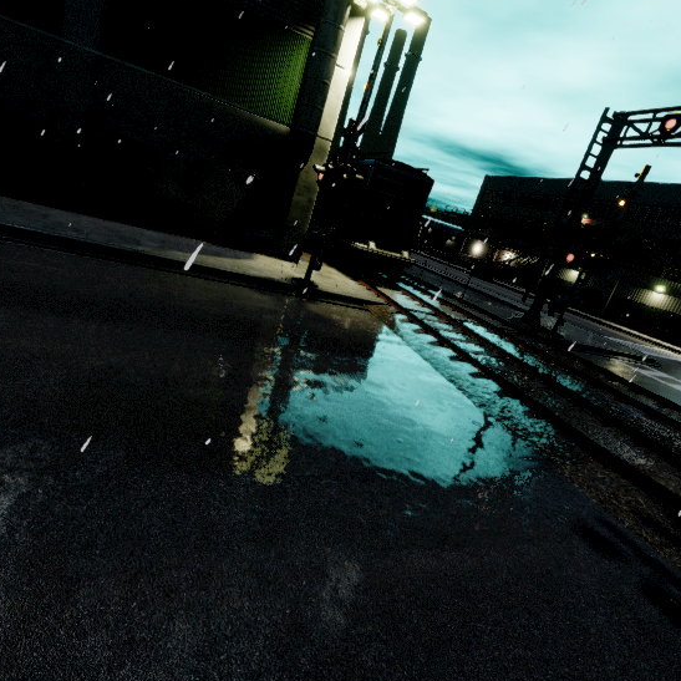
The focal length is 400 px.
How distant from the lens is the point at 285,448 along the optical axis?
15.8ft

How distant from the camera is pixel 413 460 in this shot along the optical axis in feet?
18.0

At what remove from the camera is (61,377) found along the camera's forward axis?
15.5ft

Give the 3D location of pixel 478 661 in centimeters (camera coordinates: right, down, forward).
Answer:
(102, 237, 314)

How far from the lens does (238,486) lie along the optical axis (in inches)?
157

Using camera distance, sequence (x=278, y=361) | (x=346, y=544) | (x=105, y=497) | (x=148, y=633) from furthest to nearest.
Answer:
(x=278, y=361), (x=346, y=544), (x=105, y=497), (x=148, y=633)

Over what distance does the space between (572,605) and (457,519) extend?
118 centimetres

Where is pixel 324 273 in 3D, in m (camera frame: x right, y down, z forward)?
(-0.68, -2.79, 16.26)

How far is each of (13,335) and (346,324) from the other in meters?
7.31

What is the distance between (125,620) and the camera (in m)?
2.59

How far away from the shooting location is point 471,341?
41.1ft

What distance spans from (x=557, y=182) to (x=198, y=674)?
212 ft

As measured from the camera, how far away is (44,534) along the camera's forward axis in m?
2.92

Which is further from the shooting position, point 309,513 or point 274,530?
point 309,513

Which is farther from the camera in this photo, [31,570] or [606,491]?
[606,491]

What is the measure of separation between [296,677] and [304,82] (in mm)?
15040

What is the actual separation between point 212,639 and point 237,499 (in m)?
1.25

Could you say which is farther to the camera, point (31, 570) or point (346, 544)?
point (346, 544)

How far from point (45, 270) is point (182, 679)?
26.8 ft

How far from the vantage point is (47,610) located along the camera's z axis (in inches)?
98.4

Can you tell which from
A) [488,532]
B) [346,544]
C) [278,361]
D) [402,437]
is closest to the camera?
[346,544]

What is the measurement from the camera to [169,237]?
542 inches

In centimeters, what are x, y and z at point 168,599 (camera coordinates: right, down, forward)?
(-119, 178, 280)
